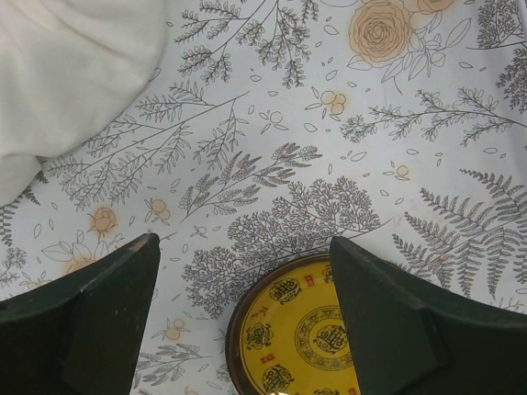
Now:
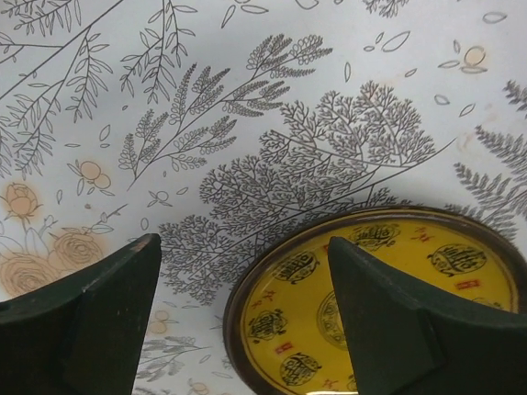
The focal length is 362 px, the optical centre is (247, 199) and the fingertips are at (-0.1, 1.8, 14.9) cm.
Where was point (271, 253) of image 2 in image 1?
[269, 277]
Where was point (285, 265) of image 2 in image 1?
[278, 288]
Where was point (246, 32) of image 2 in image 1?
[274, 138]
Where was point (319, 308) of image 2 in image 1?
[298, 326]
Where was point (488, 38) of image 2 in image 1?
[409, 162]
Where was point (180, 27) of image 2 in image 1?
[237, 130]
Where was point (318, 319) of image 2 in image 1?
[295, 335]
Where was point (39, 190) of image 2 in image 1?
[119, 214]
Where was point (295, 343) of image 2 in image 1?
[276, 355]
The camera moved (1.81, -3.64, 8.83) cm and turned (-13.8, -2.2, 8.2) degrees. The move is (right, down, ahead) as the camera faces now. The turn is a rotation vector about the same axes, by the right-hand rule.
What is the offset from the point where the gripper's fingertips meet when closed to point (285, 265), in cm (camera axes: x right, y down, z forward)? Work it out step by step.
In image 1: (278, 288)
Lens distortion: small
Corrected for the turn = (278, 288) rotated by (13.8, 2.2, -8.2) degrees = (297, 193)
Shift in y = 193 - 265 = -72 px
Pixels from centre = 193 - 199 = -6 px
Depth = (focal length * move down - pixels from centre * move ahead) / shift = (362 * (-3.64) - (-6) * 8.83) / (-72) = (-1317.68 - (-52.98)) / (-72) = -1264.7 / (-72) = 17.6 cm
Right of the camera = (x - centre x) * depth / focal length = (285 - 247) * 17.6 / 362 = 1.8 cm
Down from the camera = (y - centre y) * depth / focal length = (265 - 199) * 17.6 / 362 = 3.2 cm
Offset = (right, down, depth) - fingertips = (1.8, 3.2, 17.6) - (-0.1, 1.8, 14.9) = (1.9, 1.4, 2.7) cm
Between the fingers? no
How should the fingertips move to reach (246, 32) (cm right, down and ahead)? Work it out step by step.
In image 1: (274, 138)
Lens distortion: small
Corrected for the turn = (274, 138) rotated by (13.8, 2.2, -8.2) degrees = (274, 38)
Shift in x = 274 - 246 = 28 px
Pixels from centre = 274 - 247 = 27 px
Depth = (focal length * move right - pixels from centre * move ahead) / shift = (362 * 1.81 - 27 * 8.83) / 28 = (655.22 - 238.41) / 28 = 416.81 / 28 = 14.9 cm
Right of the camera = (x - centre x) * depth / focal length = (246 - 247) * 14.9 / 362 = 0.0 cm
Down from the camera = (y - centre y) * depth / focal length = (32 - 199) * 14.9 / 362 = -6.9 cm
Offset = (right, down, depth) - fingertips = (0.0, -6.9, 14.9) - (-0.1, 1.8, 14.9) = (0.1, -8.7, 0.0) cm
Between the fingers? no
